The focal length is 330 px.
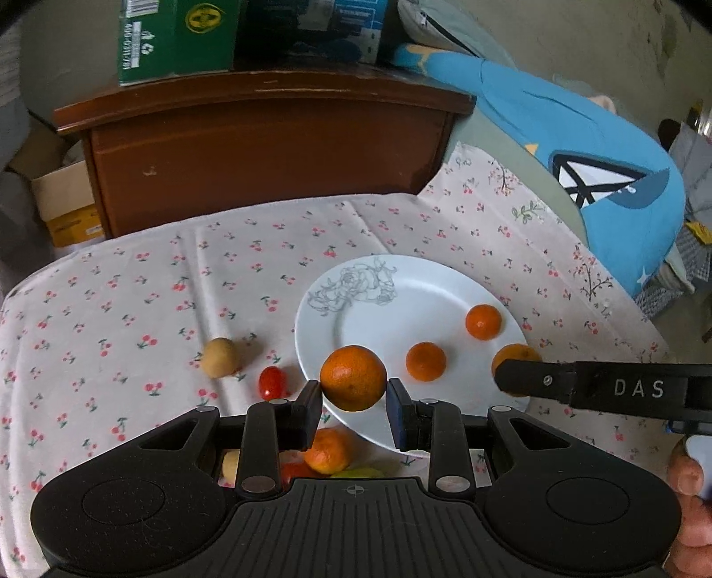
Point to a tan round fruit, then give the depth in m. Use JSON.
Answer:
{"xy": [219, 357], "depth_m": 0.210}

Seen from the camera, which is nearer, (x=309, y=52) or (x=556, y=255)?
(x=556, y=255)

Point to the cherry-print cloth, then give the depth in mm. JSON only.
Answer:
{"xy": [133, 289], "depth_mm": 258}

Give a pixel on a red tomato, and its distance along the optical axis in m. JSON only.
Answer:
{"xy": [271, 382], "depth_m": 0.213}

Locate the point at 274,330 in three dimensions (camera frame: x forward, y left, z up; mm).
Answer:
(260, 66, -18)

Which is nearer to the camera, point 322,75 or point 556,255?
point 322,75

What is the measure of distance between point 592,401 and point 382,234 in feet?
1.002

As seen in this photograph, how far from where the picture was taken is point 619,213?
23.8 cm

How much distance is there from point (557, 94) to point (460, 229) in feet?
0.716

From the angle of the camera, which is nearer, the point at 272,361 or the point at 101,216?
the point at 272,361

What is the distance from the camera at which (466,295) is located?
0.314 meters

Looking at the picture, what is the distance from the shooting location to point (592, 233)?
268 mm

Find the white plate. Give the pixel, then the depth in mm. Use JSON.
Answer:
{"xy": [414, 284], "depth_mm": 316}

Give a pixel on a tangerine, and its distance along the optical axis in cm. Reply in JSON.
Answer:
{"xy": [353, 377], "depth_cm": 13.9}

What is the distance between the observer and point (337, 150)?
1.182 feet

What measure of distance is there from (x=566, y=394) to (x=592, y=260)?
9.32 inches

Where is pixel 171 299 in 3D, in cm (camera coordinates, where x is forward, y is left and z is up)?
(25.9, 16.2, 0.7)

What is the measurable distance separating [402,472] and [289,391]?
96mm

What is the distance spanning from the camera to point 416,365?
0.233 metres

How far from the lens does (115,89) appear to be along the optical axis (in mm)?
195

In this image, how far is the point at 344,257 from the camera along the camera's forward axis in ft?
1.099

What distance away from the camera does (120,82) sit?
0.627 ft
